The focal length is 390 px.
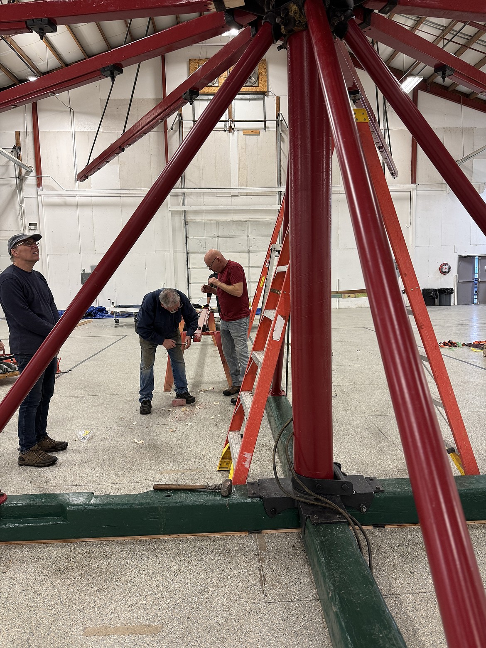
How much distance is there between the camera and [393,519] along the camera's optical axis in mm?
2129

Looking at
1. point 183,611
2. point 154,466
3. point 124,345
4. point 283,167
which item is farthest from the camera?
point 283,167

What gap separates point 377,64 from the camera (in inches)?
69.2

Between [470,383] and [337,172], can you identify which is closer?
[470,383]

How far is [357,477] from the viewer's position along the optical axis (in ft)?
7.23

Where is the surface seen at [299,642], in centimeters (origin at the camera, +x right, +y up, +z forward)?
(22, -126, 153)

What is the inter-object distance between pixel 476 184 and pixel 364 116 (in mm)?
17080

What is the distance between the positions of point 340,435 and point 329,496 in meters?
1.58

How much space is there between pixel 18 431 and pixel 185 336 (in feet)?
7.68

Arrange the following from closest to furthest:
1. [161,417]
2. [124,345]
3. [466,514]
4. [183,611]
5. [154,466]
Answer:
1. [183,611]
2. [466,514]
3. [154,466]
4. [161,417]
5. [124,345]

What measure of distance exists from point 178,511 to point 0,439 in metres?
2.60

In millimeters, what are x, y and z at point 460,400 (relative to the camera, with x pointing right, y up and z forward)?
(2416, -847, 4277)

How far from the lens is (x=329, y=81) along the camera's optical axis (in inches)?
48.7

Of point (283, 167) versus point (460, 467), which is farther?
point (283, 167)

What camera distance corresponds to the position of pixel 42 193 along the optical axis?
47.4ft

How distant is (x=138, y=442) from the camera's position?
3.56 metres

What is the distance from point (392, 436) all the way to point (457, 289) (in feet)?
50.0

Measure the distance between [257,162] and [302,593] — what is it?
1485 cm

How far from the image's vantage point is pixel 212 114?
5.74ft

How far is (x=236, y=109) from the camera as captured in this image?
14359 millimetres

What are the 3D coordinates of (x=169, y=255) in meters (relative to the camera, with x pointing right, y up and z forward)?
(-2.83, 2.63, 14.80)

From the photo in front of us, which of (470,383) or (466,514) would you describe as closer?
(466,514)

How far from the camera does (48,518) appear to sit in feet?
7.03
